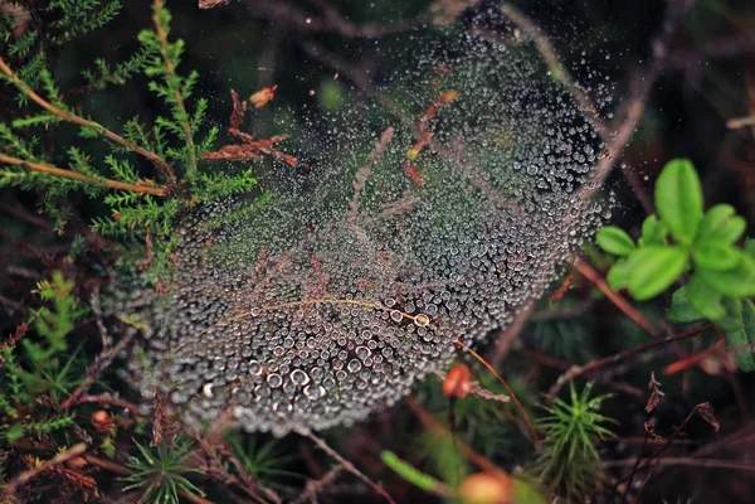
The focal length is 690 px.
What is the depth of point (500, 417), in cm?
18.1
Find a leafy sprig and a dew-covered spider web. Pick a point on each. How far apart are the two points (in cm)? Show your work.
Leafy sprig: pixel (690, 260), depth ≈ 12.7 cm
Dew-covered spider web: pixel (378, 245), depth ≈ 16.9 cm
Gap across the image ≈ 5.7 cm
Depth gap = 16.9 - 12.7 = 4.2 cm
Straight-line distance = sqrt(gap across the image^2 + depth gap^2) = sqrt(5.7^2 + 4.2^2) = 7.1 cm
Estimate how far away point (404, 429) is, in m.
0.188
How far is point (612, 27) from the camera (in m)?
0.171
